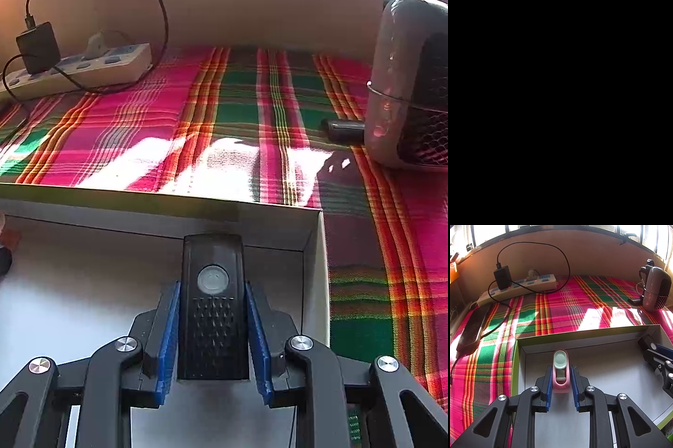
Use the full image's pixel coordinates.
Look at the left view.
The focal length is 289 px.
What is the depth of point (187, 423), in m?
0.100
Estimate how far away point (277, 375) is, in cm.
6.8
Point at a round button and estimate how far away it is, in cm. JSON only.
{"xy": [214, 280], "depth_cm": 11.6}
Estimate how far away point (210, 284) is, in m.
0.115
